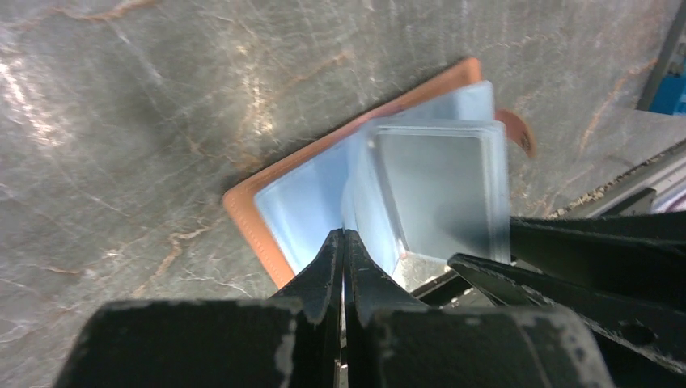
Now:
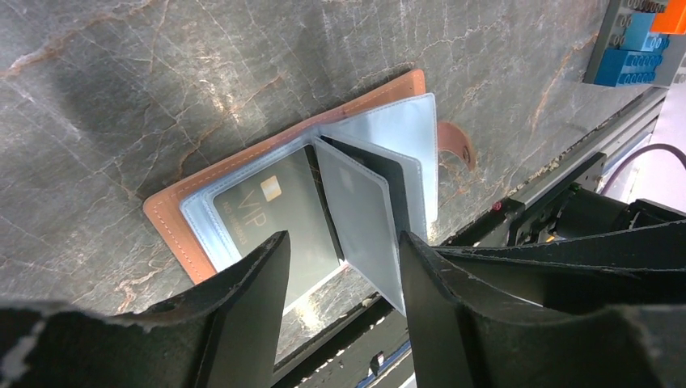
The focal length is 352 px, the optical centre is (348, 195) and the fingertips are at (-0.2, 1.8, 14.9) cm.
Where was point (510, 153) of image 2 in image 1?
[555, 172]
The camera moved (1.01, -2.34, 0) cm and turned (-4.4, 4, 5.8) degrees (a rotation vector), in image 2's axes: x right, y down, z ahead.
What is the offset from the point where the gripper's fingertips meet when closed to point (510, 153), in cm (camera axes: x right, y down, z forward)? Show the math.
Same point in image 1: (555, 172)
Lens distortion: small
With the camera's turn undone = (555, 172) rotated by (4.4, -4, -5.8) degrees = (520, 127)
Shift in y = 127 - 153 = -26 px
Pixels from centre = 127 - 195 = -68 px
Depth = (focal length · move down - pixels from centre · move ahead) / shift = (352 · (-2.34) - (-68) · 0) / (-26) = (-823.68 - 0) / (-26) = -823.68 / (-26) = 31.7 cm
Right of the camera = (x - centre x) · depth / focal length = (510 - 348) · 31.7 / 352 = 14.6 cm
Down from the camera = (y - centre y) · depth / focal length = (153 - 195) · 31.7 / 352 = -3.8 cm
From the fingertips = (right, down, depth) - fingertips = (14.6, -3.8, 31.7) - (-0.2, 1.8, 14.9) = (14.8, -5.6, 16.8) cm
If I closed now, would that point be between the fingertips? no
